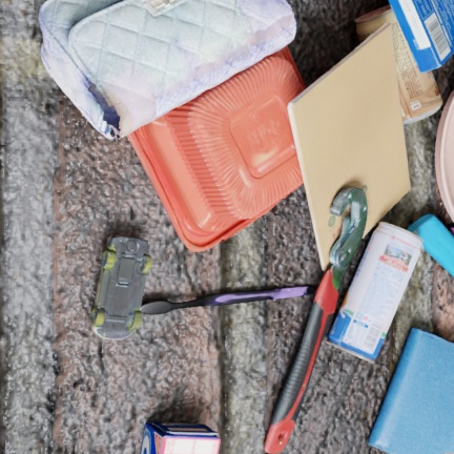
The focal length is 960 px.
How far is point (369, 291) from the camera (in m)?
0.949
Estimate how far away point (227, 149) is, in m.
0.850
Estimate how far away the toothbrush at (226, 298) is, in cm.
91.9
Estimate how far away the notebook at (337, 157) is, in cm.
92.6
